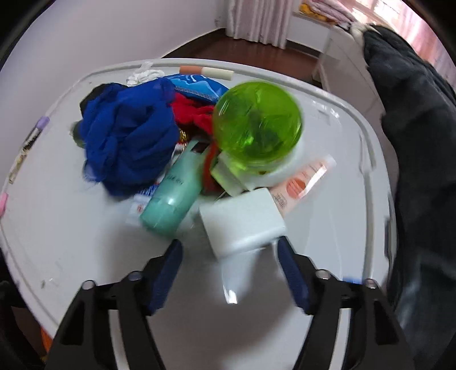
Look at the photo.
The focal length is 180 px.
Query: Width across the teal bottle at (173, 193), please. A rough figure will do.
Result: I'd say 3 centimeters.
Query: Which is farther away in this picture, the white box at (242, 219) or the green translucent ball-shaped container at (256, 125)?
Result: The farther one is the white box.
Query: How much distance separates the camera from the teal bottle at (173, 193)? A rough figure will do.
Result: Approximately 12 centimeters.
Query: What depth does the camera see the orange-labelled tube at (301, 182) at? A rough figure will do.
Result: It's roughly 14 centimeters from the lens.
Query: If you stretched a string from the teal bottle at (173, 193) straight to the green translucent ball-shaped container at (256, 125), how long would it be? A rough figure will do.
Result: Approximately 7 centimeters.
